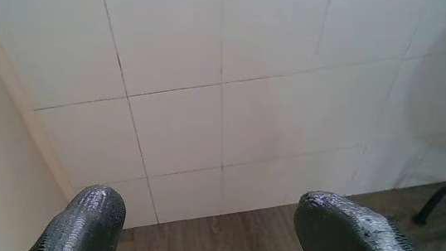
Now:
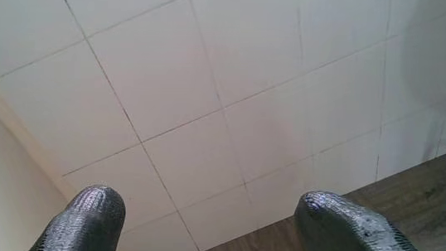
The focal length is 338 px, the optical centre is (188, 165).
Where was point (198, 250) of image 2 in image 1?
[157, 221]
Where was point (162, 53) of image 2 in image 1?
[176, 5]
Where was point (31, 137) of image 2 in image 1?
[7, 58]
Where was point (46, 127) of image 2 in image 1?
[26, 52]
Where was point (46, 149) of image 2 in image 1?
[21, 76]
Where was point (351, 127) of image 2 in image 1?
[339, 137]
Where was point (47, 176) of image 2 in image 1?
[16, 106]
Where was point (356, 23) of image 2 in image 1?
[380, 33]
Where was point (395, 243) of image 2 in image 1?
on the gripper
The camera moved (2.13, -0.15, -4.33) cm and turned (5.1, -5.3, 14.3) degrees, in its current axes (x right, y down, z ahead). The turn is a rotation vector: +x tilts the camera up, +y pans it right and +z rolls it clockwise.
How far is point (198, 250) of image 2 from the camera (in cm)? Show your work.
Match in image 1: (157, 221)
Lens distortion: small
Corrected for the turn = (157, 221) rotated by (-5.1, 5.3, -14.3) degrees = (207, 254)
Disparity in x = 207 - 198 = 9 px, too small to triangulate
Depth by eye ≈ 102.1 cm
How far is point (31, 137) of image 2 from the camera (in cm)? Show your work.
Match in image 1: (7, 58)
Lens distortion: small
Corrected for the turn = (7, 58) rotated by (-5.1, 5.3, -14.3) degrees = (32, 135)
Disparity in y = 135 - 137 = -2 px, too small to triangulate
Depth by eye ≈ 68.9 cm
